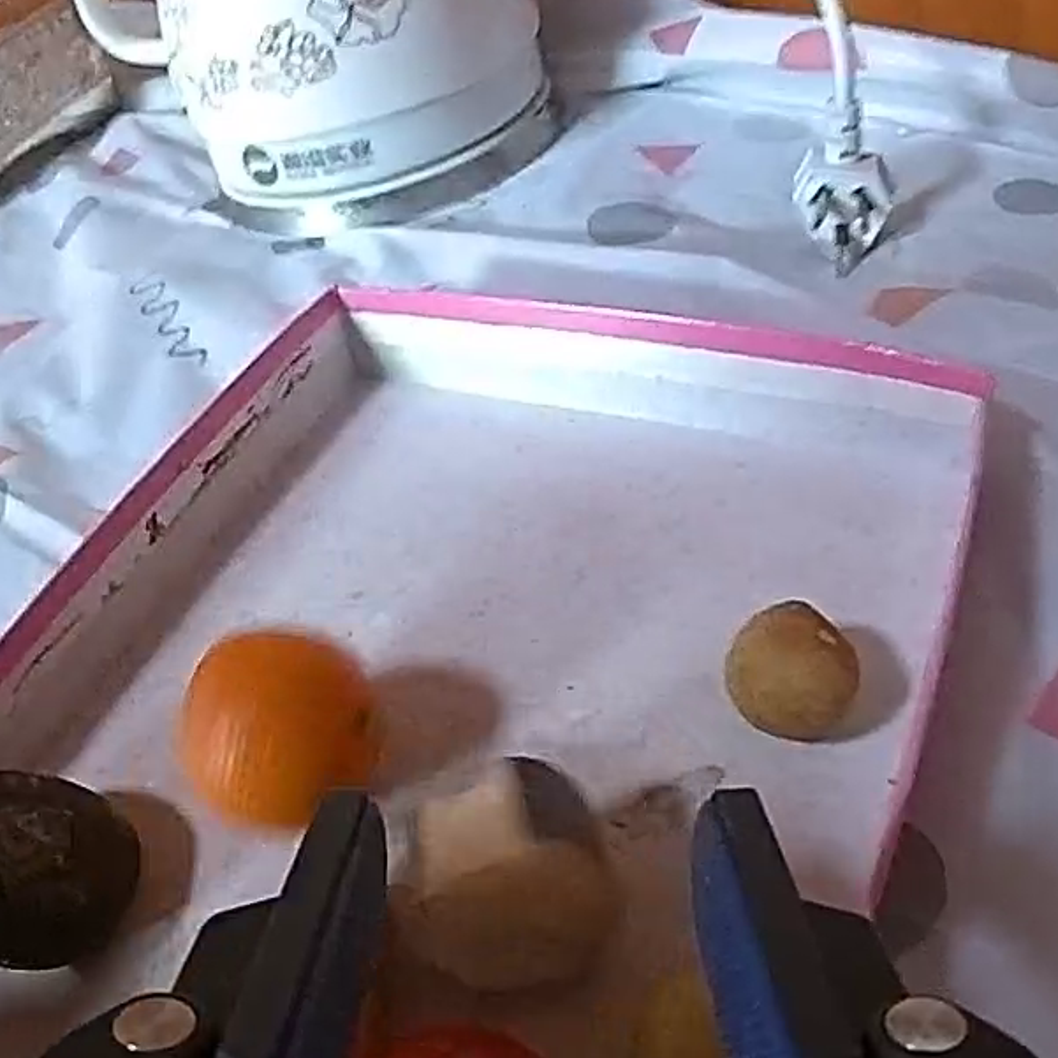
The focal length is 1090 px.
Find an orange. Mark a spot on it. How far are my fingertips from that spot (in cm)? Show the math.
Where the fingertips would meet: pixel (542, 825), depth: about 12.9 cm
Orange: pixel (280, 710), depth: about 19.6 cm
Ahead = object depth - fingertip depth = 19.6 - 12.9 = 6.7 cm
Right of the fingertips: about -4.8 cm
Down from the fingertips: about -0.2 cm
Total distance = sqrt(ahead^2 + right^2 + down^2) = sqrt(6.7^2 + (-4.8)^2 + (-0.2)^2) = 8.2 cm
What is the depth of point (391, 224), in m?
0.404
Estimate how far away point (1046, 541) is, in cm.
23.1
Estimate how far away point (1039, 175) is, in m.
0.351
